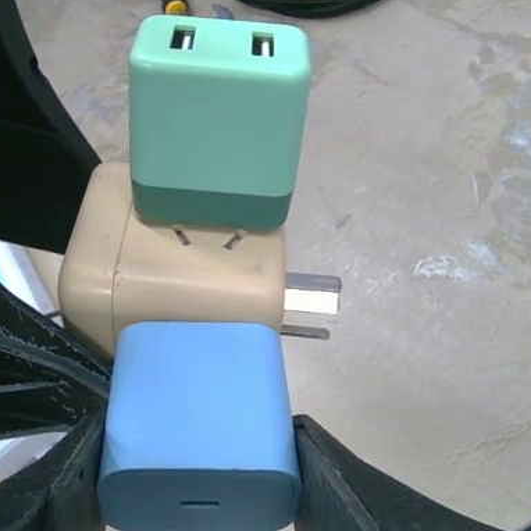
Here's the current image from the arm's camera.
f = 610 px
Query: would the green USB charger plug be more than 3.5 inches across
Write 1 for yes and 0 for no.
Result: 0
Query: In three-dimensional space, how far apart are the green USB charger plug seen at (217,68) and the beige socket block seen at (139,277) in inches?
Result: 2.0
